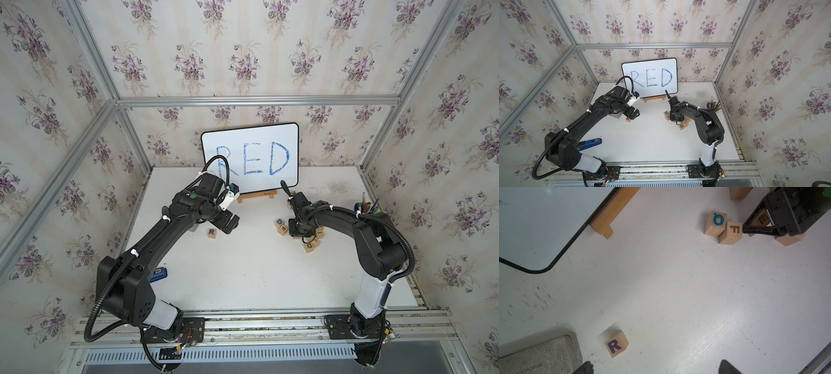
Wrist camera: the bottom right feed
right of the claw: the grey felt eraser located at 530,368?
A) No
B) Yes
A
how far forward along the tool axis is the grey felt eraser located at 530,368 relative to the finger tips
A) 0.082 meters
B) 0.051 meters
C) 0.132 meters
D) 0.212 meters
A
